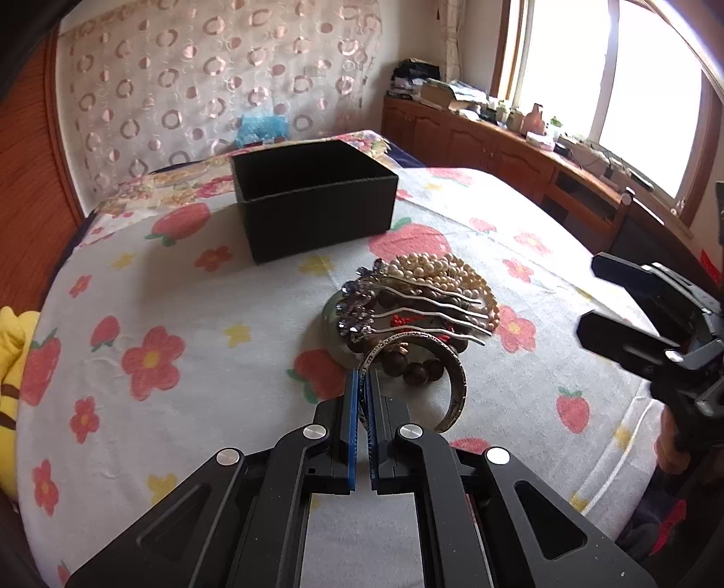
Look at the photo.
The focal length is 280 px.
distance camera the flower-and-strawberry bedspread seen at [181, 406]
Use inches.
about 5.1 in
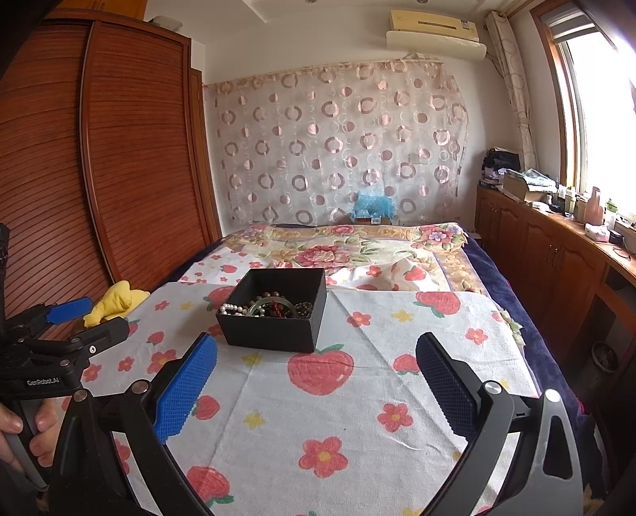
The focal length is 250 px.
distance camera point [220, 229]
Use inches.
about 95.1 in
